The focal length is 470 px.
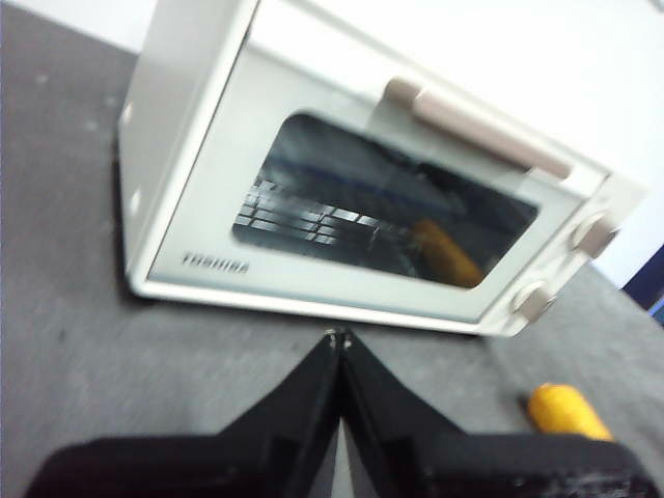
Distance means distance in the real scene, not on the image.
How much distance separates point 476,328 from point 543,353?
158 mm

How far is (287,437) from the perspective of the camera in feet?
0.252

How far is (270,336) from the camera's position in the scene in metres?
0.334

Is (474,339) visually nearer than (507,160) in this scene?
No

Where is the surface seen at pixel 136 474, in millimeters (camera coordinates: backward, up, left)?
(-52, -25, 22)

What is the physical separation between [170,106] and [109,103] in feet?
0.936

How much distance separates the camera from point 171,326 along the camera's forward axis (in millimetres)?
297

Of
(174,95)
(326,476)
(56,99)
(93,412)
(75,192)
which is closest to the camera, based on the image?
(326,476)

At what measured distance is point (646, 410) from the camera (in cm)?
56.0

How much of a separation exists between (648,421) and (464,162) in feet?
1.467

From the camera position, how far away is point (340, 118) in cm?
24.3

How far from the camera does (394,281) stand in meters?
0.350

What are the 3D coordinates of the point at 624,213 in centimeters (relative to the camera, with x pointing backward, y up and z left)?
(-38.8, 3.0, -23.3)

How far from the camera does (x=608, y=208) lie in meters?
0.377

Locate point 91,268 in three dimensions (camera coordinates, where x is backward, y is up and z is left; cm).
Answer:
(-30.2, -1.2, 15.8)

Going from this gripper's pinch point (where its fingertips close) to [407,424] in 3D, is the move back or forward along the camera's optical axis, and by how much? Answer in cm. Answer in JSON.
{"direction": "back", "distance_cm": 4.2}

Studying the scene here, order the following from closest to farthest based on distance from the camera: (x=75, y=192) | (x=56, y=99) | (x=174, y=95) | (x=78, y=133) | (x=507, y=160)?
(x=174, y=95) < (x=507, y=160) < (x=75, y=192) < (x=78, y=133) < (x=56, y=99)

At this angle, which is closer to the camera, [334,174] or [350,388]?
[350,388]

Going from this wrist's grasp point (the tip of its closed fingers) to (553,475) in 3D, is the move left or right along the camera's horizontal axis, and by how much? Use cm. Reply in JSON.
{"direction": "right", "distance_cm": 2.2}

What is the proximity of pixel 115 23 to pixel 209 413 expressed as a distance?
0.575m

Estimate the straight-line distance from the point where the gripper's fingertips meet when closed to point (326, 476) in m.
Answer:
0.029

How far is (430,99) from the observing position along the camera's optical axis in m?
0.232

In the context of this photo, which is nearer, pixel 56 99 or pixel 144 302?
pixel 144 302

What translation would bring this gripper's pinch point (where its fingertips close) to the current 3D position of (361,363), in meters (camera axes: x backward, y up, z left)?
(0.017, 0.004, -0.004)

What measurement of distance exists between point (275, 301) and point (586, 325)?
1.824ft

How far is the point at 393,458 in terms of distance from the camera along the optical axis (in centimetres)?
6.4

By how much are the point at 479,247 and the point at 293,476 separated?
0.312 m
